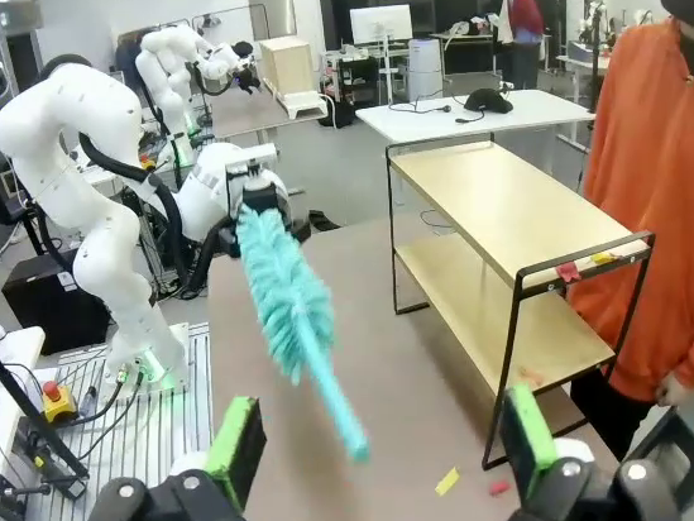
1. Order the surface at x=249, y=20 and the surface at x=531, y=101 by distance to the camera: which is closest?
the surface at x=531, y=101
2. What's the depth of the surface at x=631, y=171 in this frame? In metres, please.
about 0.55 metres
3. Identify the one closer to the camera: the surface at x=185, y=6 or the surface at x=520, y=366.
the surface at x=520, y=366
